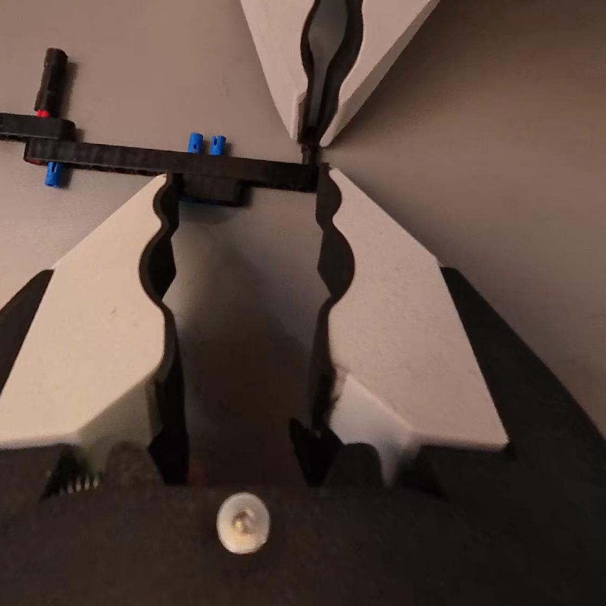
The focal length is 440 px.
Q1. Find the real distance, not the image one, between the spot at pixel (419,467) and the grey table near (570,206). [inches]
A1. ~5.0 inches

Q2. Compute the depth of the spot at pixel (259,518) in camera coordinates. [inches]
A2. It's 2.2 inches away.

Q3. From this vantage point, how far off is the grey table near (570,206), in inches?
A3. Roughly 6.2 inches from the viewpoint.

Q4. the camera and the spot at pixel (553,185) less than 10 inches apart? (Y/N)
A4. Y.

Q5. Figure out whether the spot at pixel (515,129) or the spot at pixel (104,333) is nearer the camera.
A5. It's the spot at pixel (104,333).

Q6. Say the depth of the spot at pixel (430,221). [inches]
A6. The camera is 6.0 inches from the spot at pixel (430,221).

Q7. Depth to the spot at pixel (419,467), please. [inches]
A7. Depth: 2.7 inches.

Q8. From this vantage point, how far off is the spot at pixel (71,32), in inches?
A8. Roughly 5.6 inches.

